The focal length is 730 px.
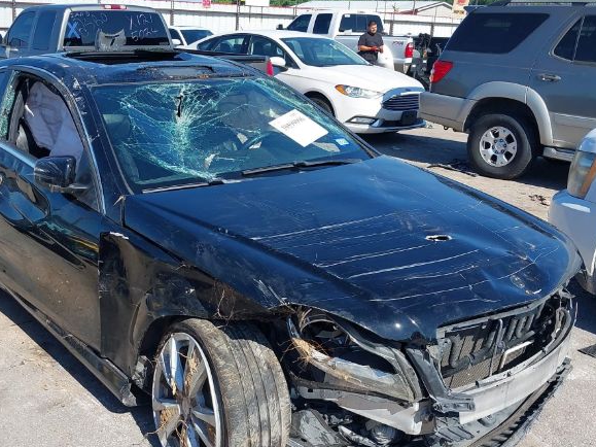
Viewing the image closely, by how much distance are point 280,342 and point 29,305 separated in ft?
6.14

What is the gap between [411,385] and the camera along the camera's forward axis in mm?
2587

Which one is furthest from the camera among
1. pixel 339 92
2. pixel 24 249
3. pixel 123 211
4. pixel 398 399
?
pixel 339 92

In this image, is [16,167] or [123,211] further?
[16,167]

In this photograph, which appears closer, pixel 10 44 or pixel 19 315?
pixel 19 315

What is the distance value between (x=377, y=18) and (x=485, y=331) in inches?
643

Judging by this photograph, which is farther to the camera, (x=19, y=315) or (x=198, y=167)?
(x=19, y=315)

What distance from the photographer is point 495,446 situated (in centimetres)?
299

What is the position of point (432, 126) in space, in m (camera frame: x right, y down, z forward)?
(2.47, -1.79, 13.75)

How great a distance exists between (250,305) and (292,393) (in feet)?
1.41

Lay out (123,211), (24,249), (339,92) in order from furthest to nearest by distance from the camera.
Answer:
(339,92) > (24,249) > (123,211)

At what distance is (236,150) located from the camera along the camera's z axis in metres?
3.86

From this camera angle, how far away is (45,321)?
153 inches

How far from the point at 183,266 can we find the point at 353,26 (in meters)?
16.8

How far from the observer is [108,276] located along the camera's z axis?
3.27m

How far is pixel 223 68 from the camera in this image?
446 cm

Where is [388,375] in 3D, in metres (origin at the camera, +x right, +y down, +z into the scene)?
(0.32, 0.54, 2.60)

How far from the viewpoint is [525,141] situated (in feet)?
29.6

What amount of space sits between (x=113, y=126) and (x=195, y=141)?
43 centimetres

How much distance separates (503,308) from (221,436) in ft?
3.86

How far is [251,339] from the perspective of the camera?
112 inches

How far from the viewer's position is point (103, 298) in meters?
3.32

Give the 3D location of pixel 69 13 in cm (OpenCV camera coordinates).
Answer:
(-322, -295, 1025)
